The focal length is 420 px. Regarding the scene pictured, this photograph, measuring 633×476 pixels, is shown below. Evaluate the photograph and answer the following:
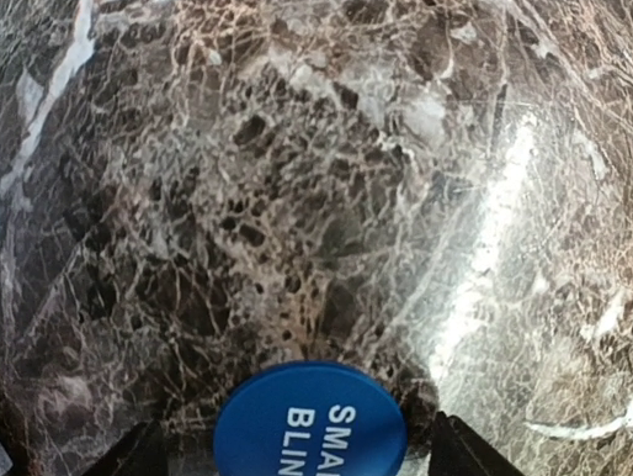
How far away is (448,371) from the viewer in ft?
0.327

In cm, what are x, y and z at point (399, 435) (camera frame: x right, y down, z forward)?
(2.1, 4.8, 9.5)

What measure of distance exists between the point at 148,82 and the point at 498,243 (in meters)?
0.090

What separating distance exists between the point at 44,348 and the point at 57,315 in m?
0.011

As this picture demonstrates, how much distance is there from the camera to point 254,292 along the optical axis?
0.306ft

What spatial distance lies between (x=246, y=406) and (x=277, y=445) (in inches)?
0.50

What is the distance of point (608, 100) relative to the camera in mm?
95

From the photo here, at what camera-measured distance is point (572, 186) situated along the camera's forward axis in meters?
0.097

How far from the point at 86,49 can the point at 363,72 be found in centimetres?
6.6

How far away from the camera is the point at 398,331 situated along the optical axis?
97 mm

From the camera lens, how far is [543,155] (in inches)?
3.75

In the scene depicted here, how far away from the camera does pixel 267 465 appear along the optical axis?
0.304 feet

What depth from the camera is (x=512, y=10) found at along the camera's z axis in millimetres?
90

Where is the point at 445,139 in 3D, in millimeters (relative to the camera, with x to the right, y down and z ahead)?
(30, -22, 93)

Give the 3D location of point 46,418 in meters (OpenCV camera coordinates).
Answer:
(-0.074, 0.051, 0.093)

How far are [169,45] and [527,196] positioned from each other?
0.093 metres

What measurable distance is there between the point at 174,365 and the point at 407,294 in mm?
57

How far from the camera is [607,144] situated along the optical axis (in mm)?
97

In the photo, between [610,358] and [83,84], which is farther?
[610,358]
